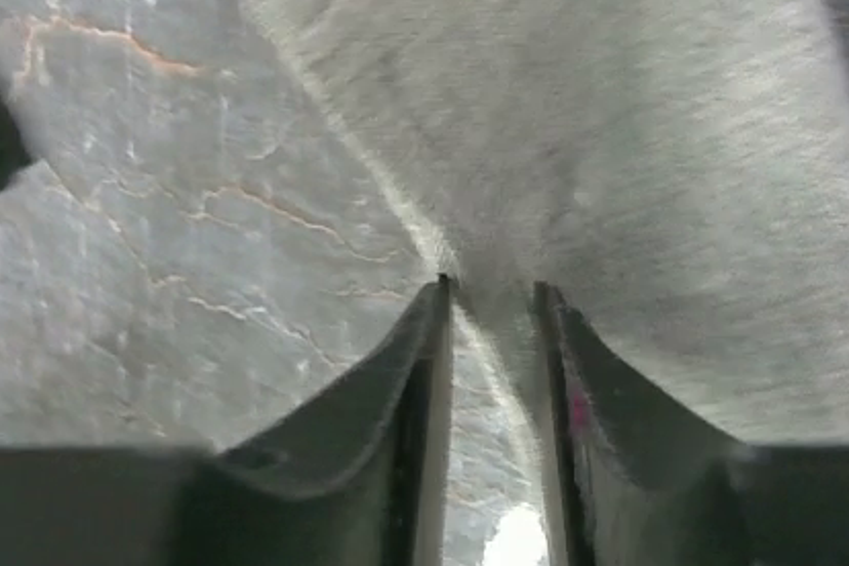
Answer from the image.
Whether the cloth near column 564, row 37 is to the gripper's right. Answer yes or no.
yes
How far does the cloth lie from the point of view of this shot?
15.4 cm
